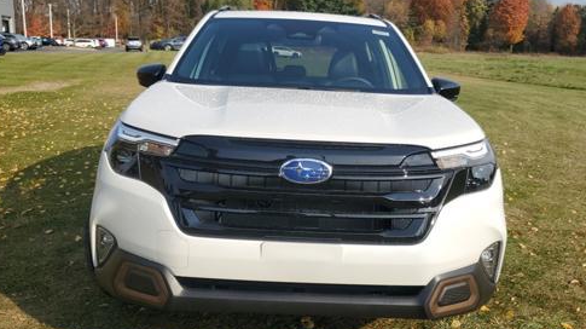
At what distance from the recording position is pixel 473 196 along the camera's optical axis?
2855 millimetres

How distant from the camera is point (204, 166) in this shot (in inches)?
105

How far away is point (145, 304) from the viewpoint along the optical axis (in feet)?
9.33

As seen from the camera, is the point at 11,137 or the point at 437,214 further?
the point at 11,137

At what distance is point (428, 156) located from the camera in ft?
9.05

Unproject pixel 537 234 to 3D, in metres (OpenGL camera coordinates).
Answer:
(2.17, -0.62, -5.52)

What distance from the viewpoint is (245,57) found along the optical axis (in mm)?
4082

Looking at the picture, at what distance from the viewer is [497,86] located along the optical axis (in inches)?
1001

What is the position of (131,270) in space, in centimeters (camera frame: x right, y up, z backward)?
(-73, -48, -282)

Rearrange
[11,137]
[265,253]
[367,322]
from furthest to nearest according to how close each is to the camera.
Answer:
[11,137] → [367,322] → [265,253]

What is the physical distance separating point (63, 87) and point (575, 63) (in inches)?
2149

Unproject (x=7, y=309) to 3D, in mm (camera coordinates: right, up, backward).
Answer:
(-1695, -858, -3699)

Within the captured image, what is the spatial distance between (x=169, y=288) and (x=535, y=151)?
8.30 m

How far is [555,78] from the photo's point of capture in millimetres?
34628

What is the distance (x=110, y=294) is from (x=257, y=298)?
751 millimetres

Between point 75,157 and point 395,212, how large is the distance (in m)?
6.33

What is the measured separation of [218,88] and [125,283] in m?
1.24

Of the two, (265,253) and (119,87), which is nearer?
(265,253)

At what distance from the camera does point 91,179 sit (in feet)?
22.6

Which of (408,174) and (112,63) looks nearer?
(408,174)

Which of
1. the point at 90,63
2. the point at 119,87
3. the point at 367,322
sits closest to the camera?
the point at 367,322

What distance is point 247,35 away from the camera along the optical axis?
14.2 feet

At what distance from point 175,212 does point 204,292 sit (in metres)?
0.37
